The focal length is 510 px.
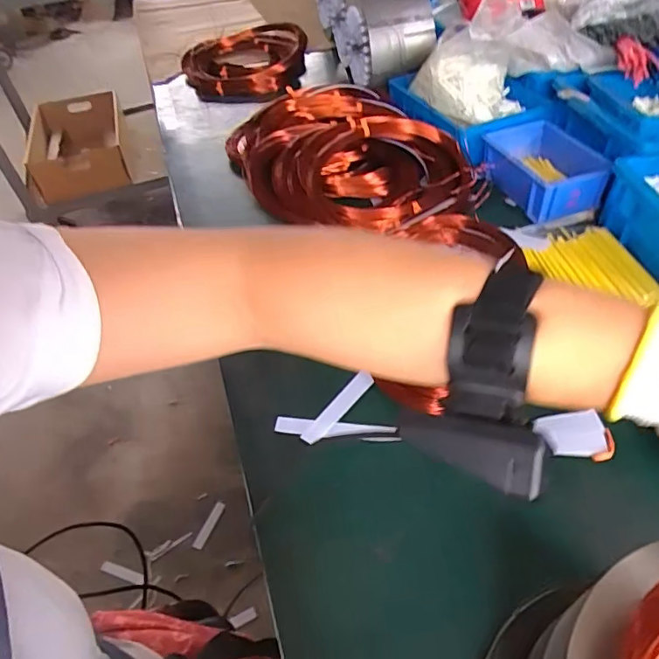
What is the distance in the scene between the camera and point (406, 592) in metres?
0.364

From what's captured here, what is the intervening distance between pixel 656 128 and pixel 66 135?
199.7cm

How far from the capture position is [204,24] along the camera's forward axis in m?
1.265

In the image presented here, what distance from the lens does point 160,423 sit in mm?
1412

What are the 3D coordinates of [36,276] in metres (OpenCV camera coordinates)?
(-0.125, -0.023, 0.219)

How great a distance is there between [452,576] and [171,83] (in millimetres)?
1017

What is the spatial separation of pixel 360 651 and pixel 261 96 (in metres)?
0.887

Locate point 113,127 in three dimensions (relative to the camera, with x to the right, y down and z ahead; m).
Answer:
(-0.811, -0.758, 1.922)

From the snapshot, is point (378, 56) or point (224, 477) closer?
point (378, 56)

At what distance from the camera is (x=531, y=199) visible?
588 mm

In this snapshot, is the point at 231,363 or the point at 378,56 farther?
the point at 378,56

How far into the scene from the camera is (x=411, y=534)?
387 millimetres

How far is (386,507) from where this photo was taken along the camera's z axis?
40.2cm

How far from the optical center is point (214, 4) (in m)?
1.344

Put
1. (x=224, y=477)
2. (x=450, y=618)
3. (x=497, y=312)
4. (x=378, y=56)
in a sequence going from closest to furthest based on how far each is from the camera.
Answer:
(x=497, y=312) < (x=450, y=618) < (x=378, y=56) < (x=224, y=477)

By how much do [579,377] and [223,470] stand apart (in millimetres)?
1210

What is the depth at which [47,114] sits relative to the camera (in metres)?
2.037

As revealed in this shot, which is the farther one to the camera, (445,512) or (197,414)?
(197,414)

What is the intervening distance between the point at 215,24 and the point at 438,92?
0.783m

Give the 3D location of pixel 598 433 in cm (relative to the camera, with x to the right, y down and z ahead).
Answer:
(22.0, 8.5, 42.0)

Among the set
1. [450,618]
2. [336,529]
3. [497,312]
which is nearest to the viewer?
[497,312]

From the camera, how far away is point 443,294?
0.233 metres

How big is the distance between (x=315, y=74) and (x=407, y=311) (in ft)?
3.046
